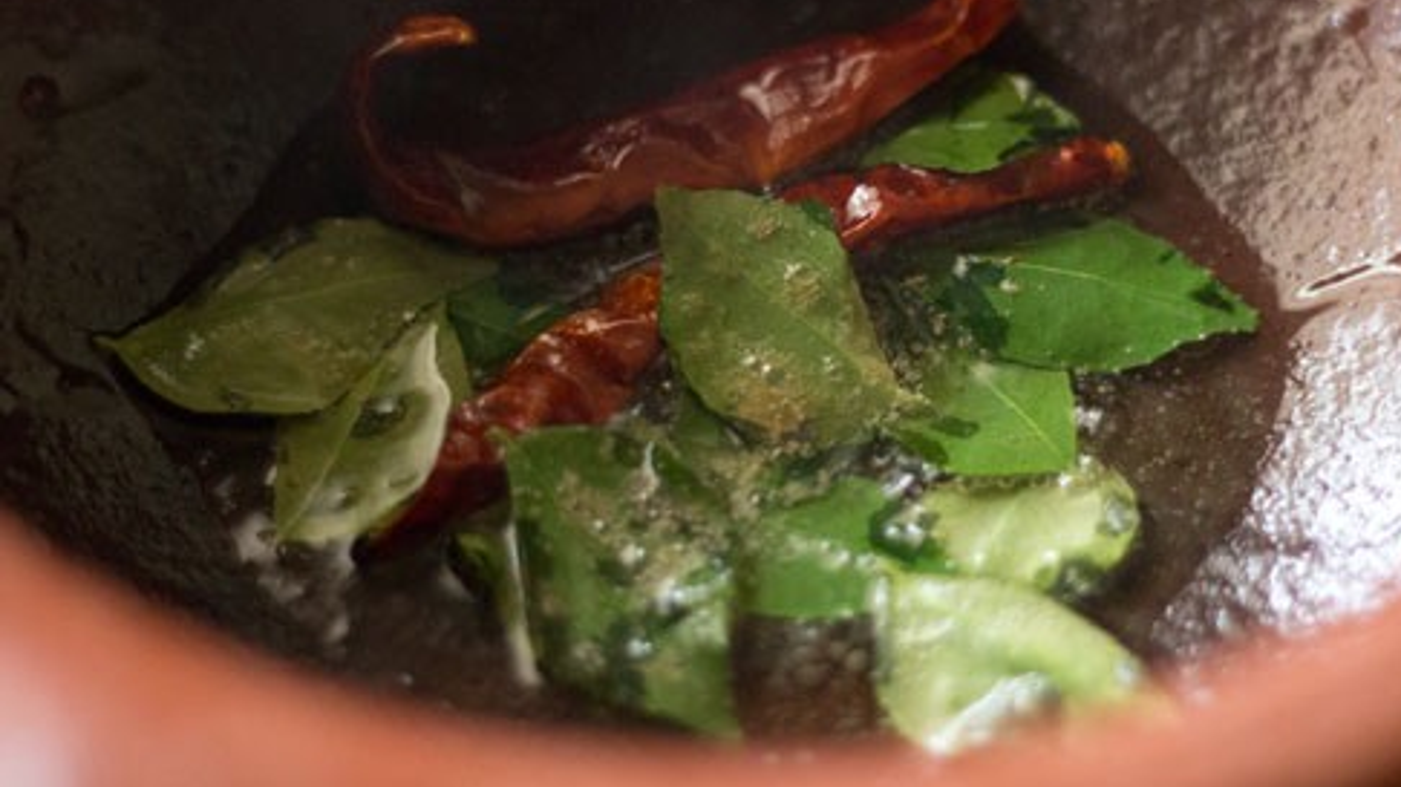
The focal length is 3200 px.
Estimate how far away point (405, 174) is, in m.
0.311
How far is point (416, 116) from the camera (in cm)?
32.4
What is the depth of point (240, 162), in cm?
31.7
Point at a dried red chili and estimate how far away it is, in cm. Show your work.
Location: (629, 315)
Endpoints: (358, 552), (1114, 142)
Apparent size = √((1114 - 358)² + (552 - 142)²) = 860 px
True size ≈ 8.0 cm
Distance = focal length · true size / apparent size = 3200 · 8.0 / 860 = 29.8 cm
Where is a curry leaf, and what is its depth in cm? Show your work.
Location: (295, 321)
Endpoints: (139, 379), (488, 260)
Apparent size = √((488 - 139)² + (379 - 260)²) = 369 px
True size ≈ 3.5 cm
Distance = focal length · true size / apparent size = 3200 · 3.5 / 369 = 30.4 cm
